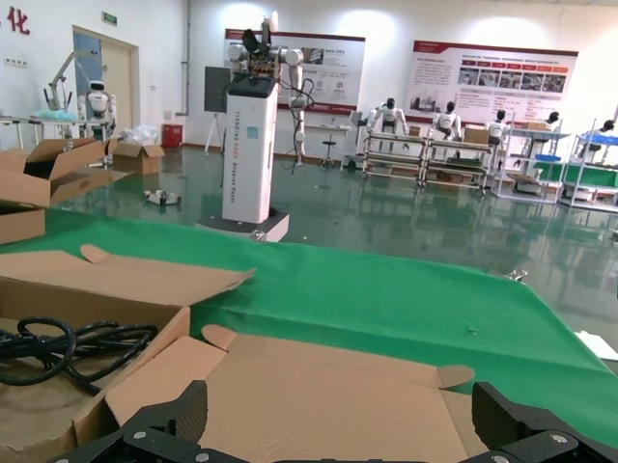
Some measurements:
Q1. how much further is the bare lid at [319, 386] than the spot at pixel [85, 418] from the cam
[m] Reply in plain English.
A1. Estimated 0.12 m.

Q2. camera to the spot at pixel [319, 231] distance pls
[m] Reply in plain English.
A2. It's 3.63 m away.

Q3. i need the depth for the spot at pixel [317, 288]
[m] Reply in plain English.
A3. Estimated at 0.61 m.

